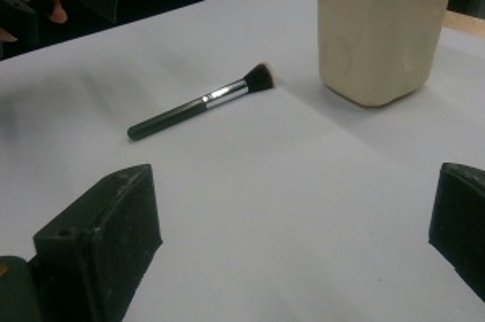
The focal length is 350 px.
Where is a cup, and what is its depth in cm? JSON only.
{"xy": [377, 44], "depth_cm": 26.3}
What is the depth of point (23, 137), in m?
0.331
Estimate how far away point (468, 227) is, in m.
0.086
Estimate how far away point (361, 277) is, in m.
0.194
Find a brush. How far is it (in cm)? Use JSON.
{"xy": [198, 100], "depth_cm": 32.6}
